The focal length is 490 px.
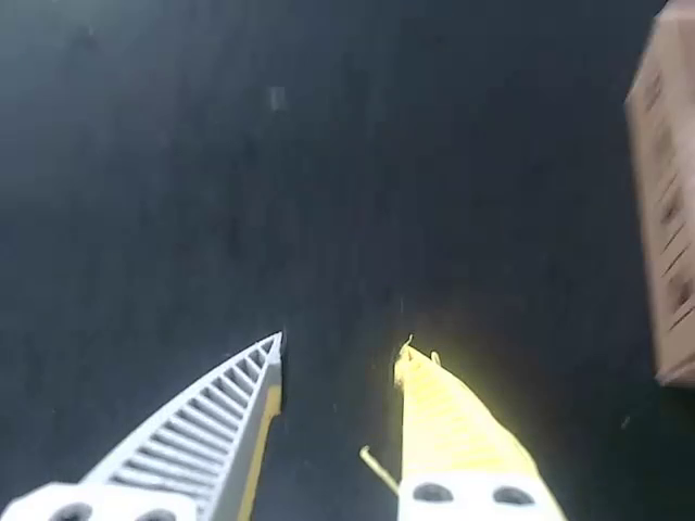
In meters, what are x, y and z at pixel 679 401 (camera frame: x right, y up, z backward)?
(0.122, -0.052, -0.174)

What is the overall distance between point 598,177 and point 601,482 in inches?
4.95

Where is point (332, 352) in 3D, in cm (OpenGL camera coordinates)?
(-0.1, -4.1, -20.7)

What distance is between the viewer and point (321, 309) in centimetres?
21.7

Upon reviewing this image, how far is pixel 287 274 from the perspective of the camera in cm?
22.9

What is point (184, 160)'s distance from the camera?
0.913ft

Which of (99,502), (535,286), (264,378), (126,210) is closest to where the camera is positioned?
(99,502)

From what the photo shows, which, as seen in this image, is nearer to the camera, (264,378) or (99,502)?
(99,502)

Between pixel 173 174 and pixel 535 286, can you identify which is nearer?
pixel 535 286

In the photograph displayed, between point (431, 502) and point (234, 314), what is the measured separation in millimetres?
161

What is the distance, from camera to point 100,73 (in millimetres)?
333

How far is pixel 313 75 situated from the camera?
0.290m

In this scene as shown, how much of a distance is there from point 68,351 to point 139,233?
6.6 centimetres

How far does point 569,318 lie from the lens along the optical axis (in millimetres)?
194

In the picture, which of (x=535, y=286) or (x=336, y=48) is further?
(x=336, y=48)

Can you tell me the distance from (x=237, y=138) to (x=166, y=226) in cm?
6.4

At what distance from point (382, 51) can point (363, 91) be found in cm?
3.2

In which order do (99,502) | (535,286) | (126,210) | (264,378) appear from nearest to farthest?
(99,502)
(264,378)
(535,286)
(126,210)

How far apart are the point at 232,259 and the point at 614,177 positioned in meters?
0.177

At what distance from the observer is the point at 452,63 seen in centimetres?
27.0

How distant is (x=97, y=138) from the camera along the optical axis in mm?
302

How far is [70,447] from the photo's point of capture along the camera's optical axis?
21.3 centimetres

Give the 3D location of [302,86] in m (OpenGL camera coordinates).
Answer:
(-0.019, 0.098, -0.287)
